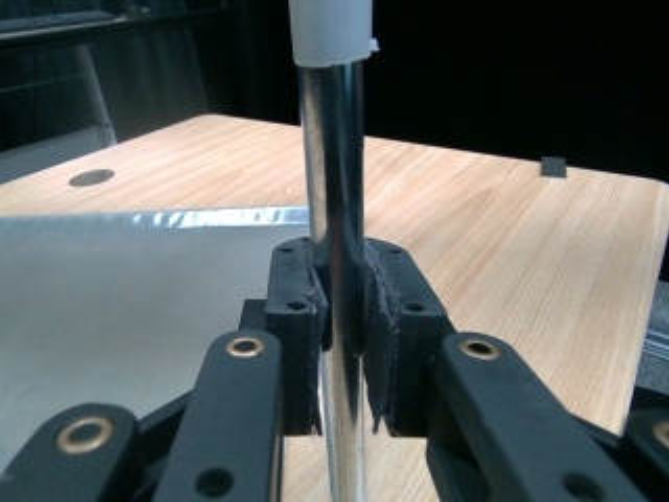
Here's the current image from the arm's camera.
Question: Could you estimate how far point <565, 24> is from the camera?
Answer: 85.8 cm.

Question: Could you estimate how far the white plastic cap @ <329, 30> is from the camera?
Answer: 7.1 cm.

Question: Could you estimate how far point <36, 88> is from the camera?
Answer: 152.4 cm.

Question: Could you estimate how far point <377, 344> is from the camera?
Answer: 8.7 cm.

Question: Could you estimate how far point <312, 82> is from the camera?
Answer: 7.6 cm.

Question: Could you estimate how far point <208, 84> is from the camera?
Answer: 141.2 cm.

